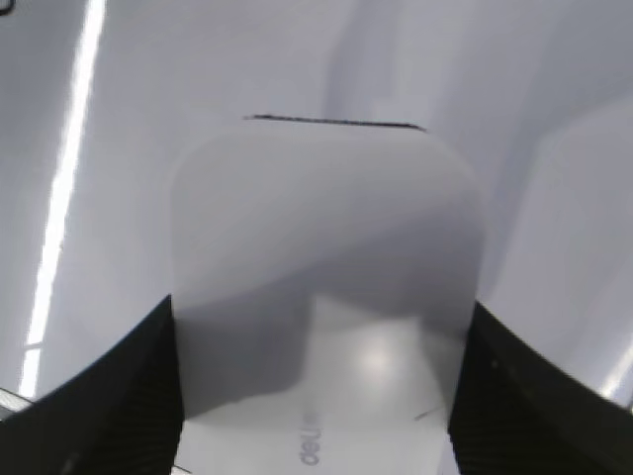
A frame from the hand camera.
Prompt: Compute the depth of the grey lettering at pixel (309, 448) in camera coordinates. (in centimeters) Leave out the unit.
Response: 11.2

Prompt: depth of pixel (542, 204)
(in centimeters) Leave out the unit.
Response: 17.5

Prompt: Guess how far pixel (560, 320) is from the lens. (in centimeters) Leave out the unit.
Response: 18.7

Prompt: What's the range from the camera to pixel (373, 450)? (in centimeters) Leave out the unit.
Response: 11.2

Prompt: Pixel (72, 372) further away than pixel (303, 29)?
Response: yes

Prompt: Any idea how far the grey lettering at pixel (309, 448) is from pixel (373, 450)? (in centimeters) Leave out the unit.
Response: 1.5

